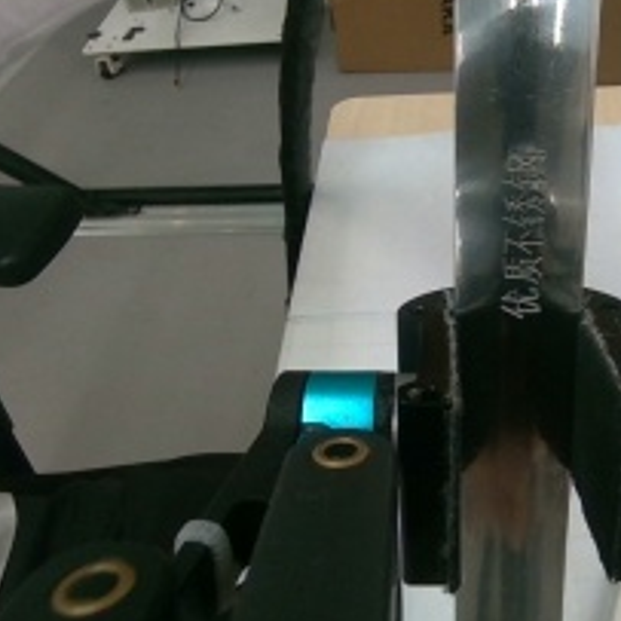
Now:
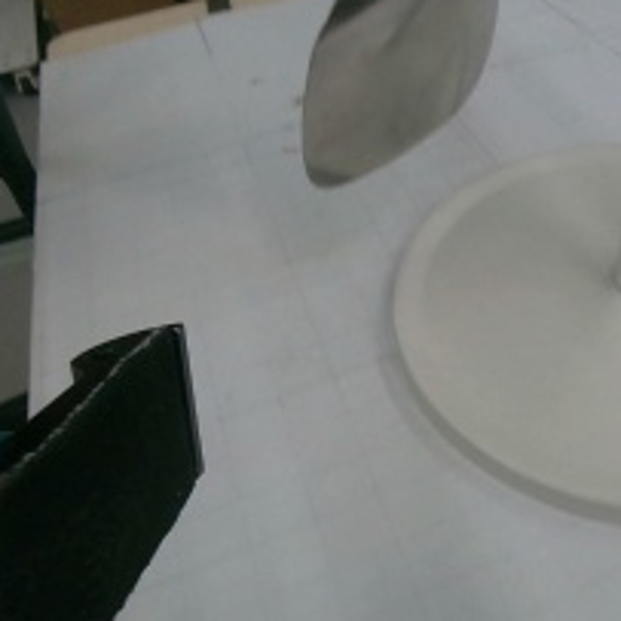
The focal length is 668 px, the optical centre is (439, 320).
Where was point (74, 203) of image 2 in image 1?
[321, 334]
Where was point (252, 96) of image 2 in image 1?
hidden
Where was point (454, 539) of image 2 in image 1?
out of view
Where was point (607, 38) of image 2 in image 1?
out of view
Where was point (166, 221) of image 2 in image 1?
hidden
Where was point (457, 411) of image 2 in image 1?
out of view
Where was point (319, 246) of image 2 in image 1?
hidden
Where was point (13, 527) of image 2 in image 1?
on the gripper
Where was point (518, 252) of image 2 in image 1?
out of view
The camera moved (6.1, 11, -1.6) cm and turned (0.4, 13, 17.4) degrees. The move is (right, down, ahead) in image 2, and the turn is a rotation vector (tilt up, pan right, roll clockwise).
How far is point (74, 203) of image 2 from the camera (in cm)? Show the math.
Match in image 1: (321, 334)
Lens distortion: small
Corrected for the turn = (321, 334) rotated by (-0.4, -13, -17.4) degrees = (169, 401)
Parallax in y = 401 - 203 = 198 px
Pixels from centre = 401 - 320 = 81 px
Depth = (focal length * move down - pixels from centre * move ahead) / parallax = (668 * 11 - 81 * (-1.6)) / 198 = (7348 - (-129.6)) / 198 = 7477.6 / 198 = 37.8 cm
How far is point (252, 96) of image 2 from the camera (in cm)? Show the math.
Match in image 1: hidden, so can't triangulate
Estimated depth: about 44.4 cm
